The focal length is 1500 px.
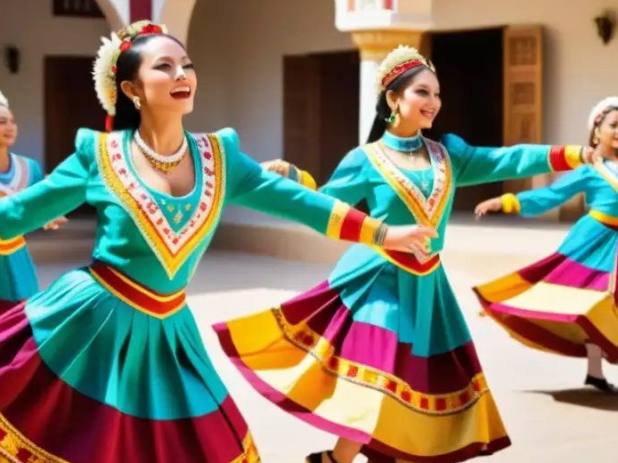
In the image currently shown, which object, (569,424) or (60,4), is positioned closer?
(569,424)

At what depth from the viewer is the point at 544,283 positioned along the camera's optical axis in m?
6.83

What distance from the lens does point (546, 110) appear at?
14672 mm

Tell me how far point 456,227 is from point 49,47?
6.30m

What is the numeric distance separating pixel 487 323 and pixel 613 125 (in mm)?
3042

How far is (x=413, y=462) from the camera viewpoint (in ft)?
14.1

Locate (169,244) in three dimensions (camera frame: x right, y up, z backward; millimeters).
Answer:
(-328, -30, -3521)

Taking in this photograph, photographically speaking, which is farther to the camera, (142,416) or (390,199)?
(390,199)

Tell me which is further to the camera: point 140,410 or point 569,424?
point 569,424

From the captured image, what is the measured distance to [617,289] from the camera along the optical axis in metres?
6.63

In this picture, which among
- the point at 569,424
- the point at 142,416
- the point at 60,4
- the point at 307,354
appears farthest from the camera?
the point at 60,4

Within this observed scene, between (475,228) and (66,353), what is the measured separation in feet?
35.2

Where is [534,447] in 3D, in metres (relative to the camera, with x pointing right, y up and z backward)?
(0.85, -0.81, -5.63)

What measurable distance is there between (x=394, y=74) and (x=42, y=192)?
56.9 inches

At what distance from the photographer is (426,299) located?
14.6ft

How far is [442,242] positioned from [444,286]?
0.54 ft

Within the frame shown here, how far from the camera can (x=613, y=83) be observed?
14.0 meters

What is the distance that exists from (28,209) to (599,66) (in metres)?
11.1

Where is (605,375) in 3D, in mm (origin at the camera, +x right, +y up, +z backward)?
(1479, -719, -7493)

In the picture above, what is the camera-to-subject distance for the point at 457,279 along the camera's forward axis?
1206 cm

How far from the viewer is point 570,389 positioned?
23.0 feet

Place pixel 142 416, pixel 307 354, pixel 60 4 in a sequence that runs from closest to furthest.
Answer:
pixel 142 416 < pixel 307 354 < pixel 60 4

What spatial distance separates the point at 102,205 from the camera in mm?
3576
